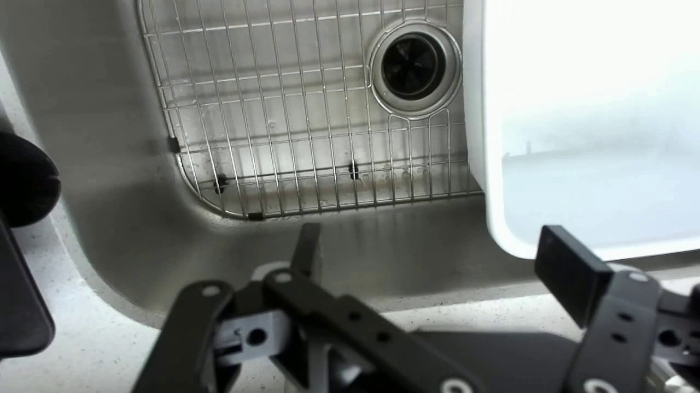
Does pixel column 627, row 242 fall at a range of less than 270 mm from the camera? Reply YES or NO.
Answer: NO.
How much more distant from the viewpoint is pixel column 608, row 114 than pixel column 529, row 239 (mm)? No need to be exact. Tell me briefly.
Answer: 140 mm behind.
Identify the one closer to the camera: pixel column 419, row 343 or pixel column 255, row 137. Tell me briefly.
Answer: Pixel column 419, row 343 is closest.
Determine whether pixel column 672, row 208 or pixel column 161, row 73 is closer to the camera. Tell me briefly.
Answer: The closer one is pixel column 672, row 208.
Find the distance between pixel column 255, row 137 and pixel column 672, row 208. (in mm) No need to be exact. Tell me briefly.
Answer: Straight line: 506 mm.
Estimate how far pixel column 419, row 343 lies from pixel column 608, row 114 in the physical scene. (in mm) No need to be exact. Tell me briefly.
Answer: My estimate is 592 mm.
